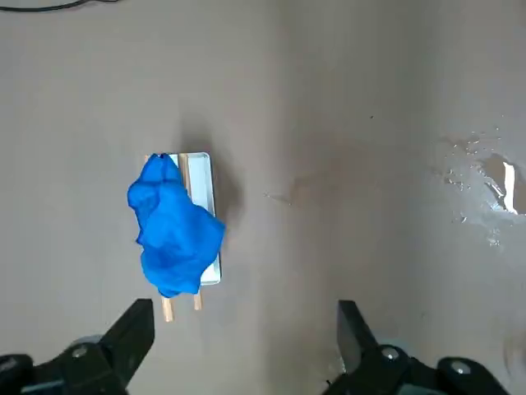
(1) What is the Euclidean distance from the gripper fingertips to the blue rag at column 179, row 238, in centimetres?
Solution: Roughly 28.5cm.
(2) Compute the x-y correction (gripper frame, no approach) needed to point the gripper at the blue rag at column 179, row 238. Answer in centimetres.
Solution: Left by 10.8cm and down by 3.1cm.
